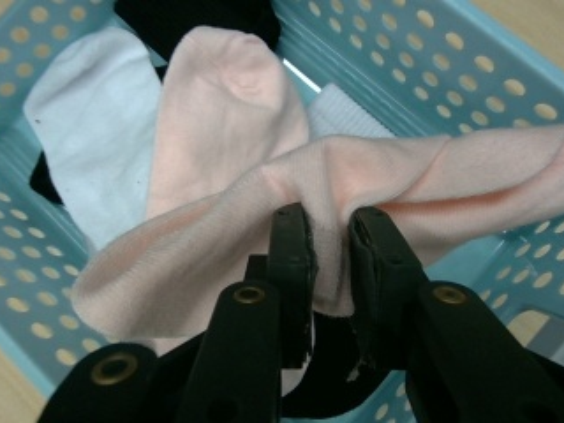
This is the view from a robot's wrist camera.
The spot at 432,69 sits 18 cm from the camera.
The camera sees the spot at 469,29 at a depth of 14 cm.
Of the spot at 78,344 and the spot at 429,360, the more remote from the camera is the spot at 78,344.
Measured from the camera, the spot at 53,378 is 14 cm away.
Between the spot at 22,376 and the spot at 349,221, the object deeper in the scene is the spot at 22,376.
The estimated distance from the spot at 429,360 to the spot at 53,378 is 14 cm.
